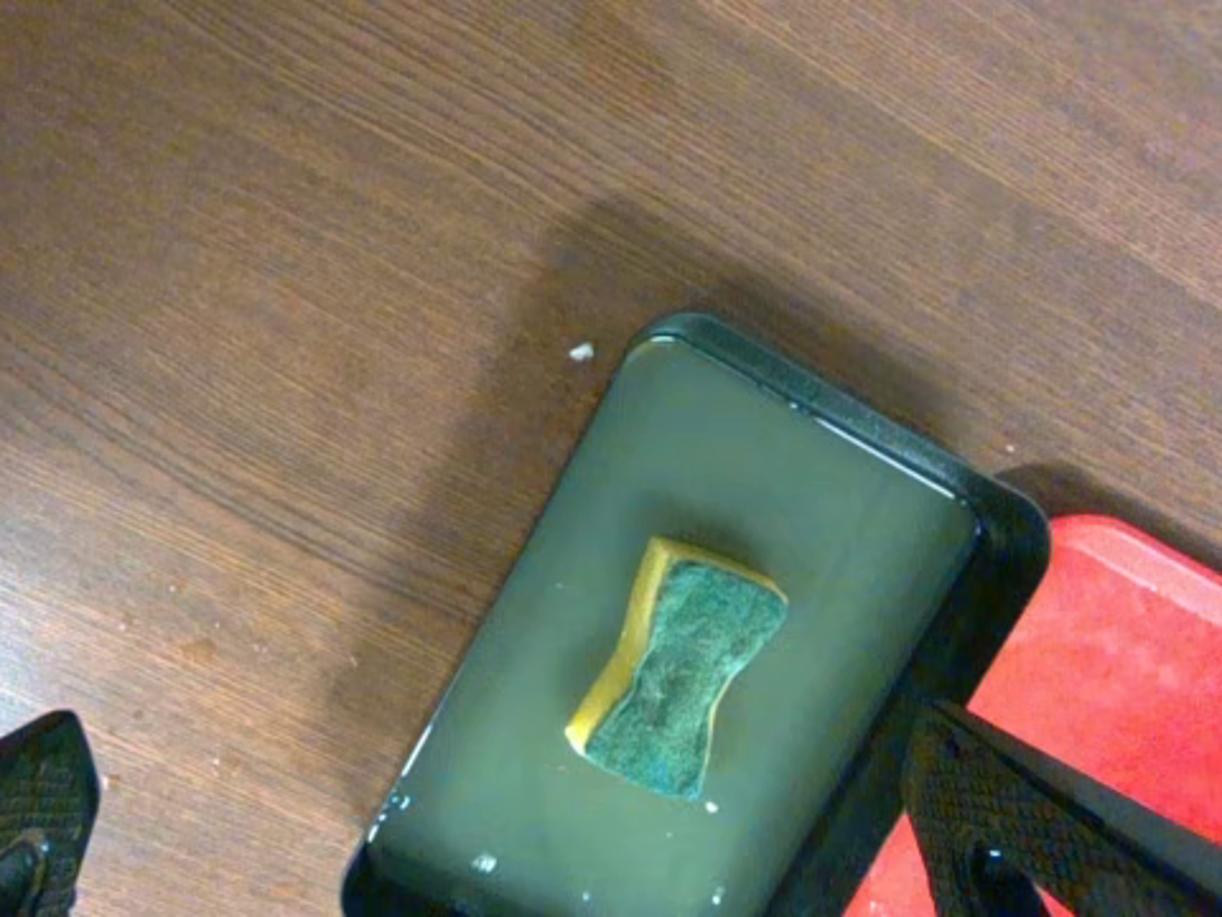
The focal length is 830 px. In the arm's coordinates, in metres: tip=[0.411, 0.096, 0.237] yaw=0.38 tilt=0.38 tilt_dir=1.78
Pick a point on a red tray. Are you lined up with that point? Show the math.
Red tray: at (1151, 678)
Where the gripper would land: (462, 493)
Offset right in the picture ≈ 0.312 m
Offset up in the picture ≈ -0.084 m
Picture right, in the arm's axes = (cos(yaw), sin(yaw)) = (cos(0.38), sin(0.38)) = (0.929, 0.371)
Picture up, in the arm's axes = (-sin(yaw), cos(yaw)) = (-0.371, 0.929)
Move = offset right × picture right + offset up × picture up = 0.312 × (0.929, 0.371) + (-0.084) × (-0.371, 0.929) = (0.321, 0.038) m
New position = tip + move = (0.411, 0.096) + (0.321, 0.038) = (0.732, 0.134) m
Length of the move = √(0.321² + 0.038²) = 0.323 m
Lined up (within 0.02 m)? 0.323 ≥ 0.02, so no
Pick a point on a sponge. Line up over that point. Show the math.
Sponge: at (703, 620)
Where the gripper would land: (462, 493)
Offset right in the picture ≈ 0.094 m
Offset up in the picture ≈ -0.046 m
Picture right, in the arm's axes = (cos(yaw), sin(yaw)) = (cos(0.38), sin(0.38)) = (0.929, 0.371)
Picture up, in the arm's axes = (-sin(yaw), cos(yaw)) = (-0.371, 0.929)
Move = offset right × picture right + offset up × picture up = 0.094 × (0.929, 0.371) + (-0.046) × (-0.371, 0.929) = (0.104, -0.008) m
New position = tip + move = (0.411, 0.096) + (0.104, -0.008) = (0.515, 0.088) m
Length of the move = √(0.104² + (-0.008)²) = 0.104 m
Lined up before moving (within 0.02 m)? 0.104 ≥ 0.02, so no
